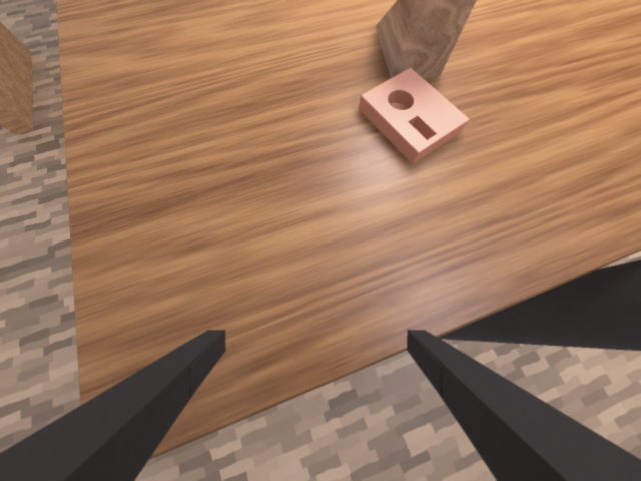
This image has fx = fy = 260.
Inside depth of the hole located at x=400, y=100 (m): 0.016m
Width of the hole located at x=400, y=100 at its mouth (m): 0.027m
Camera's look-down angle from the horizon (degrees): 71°
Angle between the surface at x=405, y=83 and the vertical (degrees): 90°
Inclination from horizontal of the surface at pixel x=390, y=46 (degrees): 90°
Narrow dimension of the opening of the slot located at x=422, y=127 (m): 0.014m
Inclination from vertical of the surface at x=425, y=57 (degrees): 0°
